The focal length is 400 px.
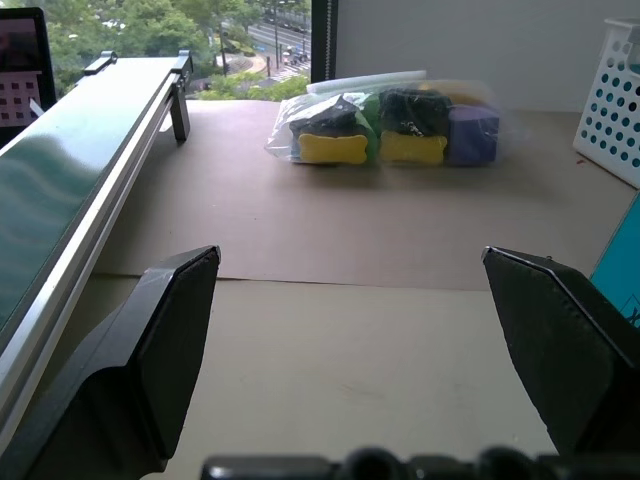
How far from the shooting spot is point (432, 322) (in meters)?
0.25

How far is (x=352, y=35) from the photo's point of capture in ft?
2.23

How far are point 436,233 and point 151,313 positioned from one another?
0.29m

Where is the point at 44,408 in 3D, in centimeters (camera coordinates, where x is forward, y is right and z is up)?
(5.6, -4.0, -2.4)

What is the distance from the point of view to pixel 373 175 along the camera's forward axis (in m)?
0.41

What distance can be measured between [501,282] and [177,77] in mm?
437

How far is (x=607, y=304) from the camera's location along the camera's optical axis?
7.0cm

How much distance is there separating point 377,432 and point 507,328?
0.405 ft

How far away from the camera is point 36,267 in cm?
17.7

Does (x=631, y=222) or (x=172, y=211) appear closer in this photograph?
(x=631, y=222)

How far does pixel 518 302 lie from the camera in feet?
0.29

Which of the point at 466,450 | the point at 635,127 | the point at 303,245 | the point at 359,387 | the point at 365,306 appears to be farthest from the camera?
the point at 635,127

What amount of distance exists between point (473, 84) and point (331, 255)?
303 millimetres

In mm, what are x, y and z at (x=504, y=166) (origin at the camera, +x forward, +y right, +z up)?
(439, 207, 85)

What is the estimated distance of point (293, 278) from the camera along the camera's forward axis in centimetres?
28.0

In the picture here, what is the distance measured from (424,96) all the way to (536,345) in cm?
36.7

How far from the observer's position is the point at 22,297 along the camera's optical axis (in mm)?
163

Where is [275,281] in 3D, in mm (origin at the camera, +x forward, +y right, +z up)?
(277, -31, -28)

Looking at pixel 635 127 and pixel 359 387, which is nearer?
pixel 359 387

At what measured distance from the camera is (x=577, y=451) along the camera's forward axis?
0.223 ft

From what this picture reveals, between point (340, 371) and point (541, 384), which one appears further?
point (340, 371)

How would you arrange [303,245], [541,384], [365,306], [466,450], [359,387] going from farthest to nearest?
[303,245]
[365,306]
[359,387]
[466,450]
[541,384]

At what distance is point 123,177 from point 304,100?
253 mm
